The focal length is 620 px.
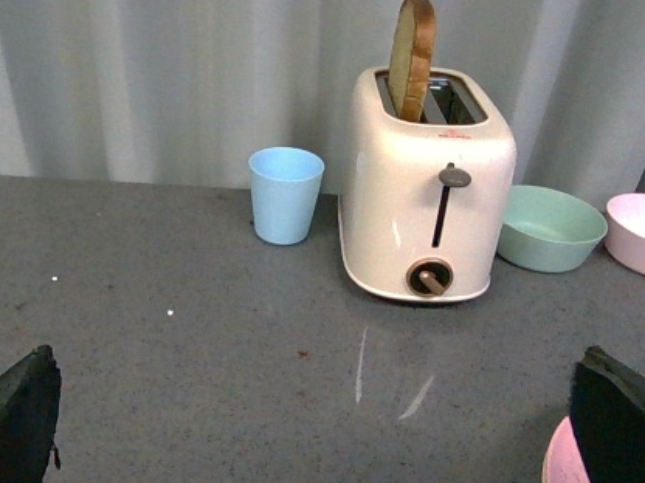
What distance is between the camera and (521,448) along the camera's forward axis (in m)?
0.46

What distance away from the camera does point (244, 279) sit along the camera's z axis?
23.83 inches

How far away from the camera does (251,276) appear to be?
24.09 inches

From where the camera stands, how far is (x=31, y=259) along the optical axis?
605 mm

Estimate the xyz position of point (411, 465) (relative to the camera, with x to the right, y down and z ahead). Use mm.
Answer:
(61, 155, 435)

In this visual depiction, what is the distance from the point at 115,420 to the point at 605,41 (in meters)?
0.64

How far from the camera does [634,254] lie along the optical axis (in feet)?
2.24

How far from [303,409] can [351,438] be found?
4.3 cm

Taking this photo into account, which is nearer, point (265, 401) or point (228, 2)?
point (265, 401)

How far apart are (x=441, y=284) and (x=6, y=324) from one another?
384 mm

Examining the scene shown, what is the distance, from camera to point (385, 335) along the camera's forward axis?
1.815 ft

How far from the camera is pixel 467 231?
0.54 m

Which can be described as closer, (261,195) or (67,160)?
(261,195)

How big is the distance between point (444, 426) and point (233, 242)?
0.30m

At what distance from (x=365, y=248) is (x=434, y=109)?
0.15 metres

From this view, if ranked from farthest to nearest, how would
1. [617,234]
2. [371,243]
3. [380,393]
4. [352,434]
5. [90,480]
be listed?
[617,234], [371,243], [380,393], [352,434], [90,480]

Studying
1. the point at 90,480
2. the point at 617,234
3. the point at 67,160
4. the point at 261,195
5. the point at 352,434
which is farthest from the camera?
the point at 67,160

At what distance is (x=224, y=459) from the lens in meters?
0.42

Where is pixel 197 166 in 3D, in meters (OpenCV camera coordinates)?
(-0.160, -0.096, 0.780)

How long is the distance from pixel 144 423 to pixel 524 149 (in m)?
0.55

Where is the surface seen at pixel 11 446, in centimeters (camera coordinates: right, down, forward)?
(-4.1, 2.7, 7.8)

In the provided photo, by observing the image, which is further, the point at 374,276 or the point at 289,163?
the point at 289,163

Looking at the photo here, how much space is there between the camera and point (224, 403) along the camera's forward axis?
1.523 feet
